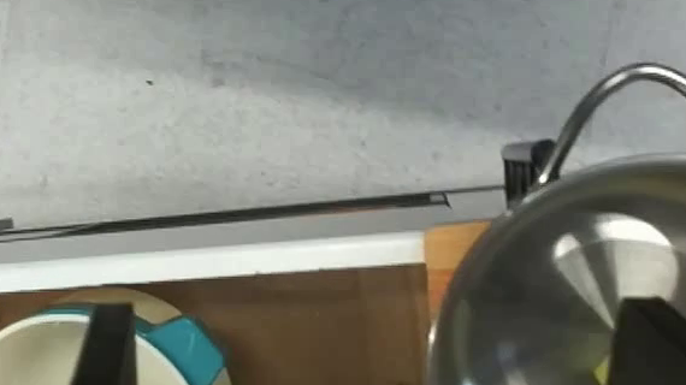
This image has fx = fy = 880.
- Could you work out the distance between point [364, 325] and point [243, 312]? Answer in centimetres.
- 6.0 cm.
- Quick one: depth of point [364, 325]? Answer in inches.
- 17.3 in.
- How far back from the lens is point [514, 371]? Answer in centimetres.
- 33.2 cm.
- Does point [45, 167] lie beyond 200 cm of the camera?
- No.
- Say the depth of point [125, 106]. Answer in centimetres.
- 95.7 cm.
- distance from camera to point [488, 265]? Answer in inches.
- 12.2 in.
